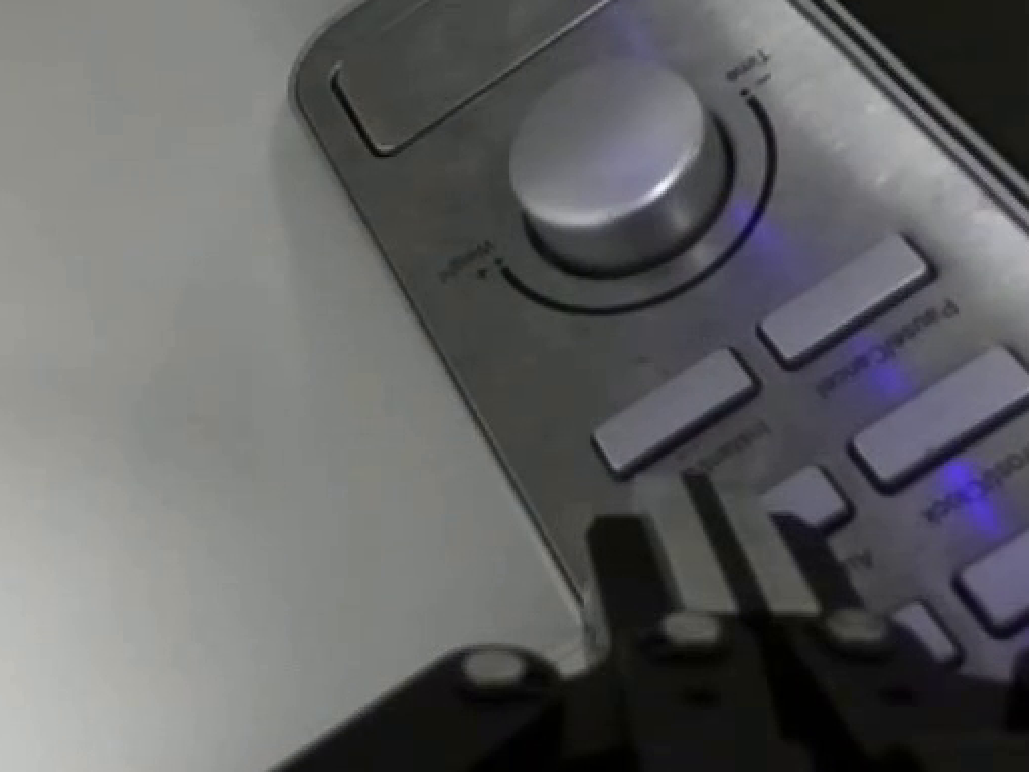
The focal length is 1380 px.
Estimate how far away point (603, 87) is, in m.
0.207
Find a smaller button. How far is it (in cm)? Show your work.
Position in the image: (709, 388)
Edges: (603, 455), (743, 367)
Apparent span = √((743 − 603)² + (455 − 367)²) = 165 px
Actual span ≈ 2.2 cm
Distance from the camera = focal length × actual span / apparent span = 1380 × 2.2 / 165 = 18.4 cm
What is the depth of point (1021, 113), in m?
0.189
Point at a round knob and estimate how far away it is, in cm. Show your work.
Position in the image: (619, 172)
Edges: (525, 213), (710, 120)
Apparent span = √((710 − 525)² + (213 − 120)²) = 207 px
Actual span ≈ 2.9 cm
Distance from the camera = focal length × actual span / apparent span = 1380 × 2.9 / 207 = 19.3 cm
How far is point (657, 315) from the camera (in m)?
0.196
